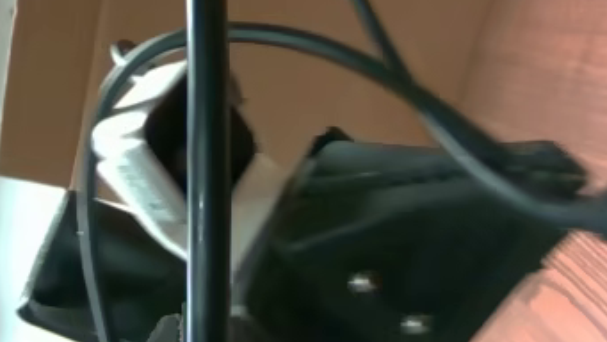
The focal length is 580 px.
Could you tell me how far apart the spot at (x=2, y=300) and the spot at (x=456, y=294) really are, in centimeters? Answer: 242.9 cm
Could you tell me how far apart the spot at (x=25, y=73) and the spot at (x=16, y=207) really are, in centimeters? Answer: 141.8 cm
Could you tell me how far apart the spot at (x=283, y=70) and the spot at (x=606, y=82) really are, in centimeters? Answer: 44.7 cm
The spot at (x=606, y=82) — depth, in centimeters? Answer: 69.1 cm
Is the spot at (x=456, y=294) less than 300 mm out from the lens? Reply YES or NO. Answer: YES
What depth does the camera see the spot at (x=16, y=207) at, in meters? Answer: 2.095 m
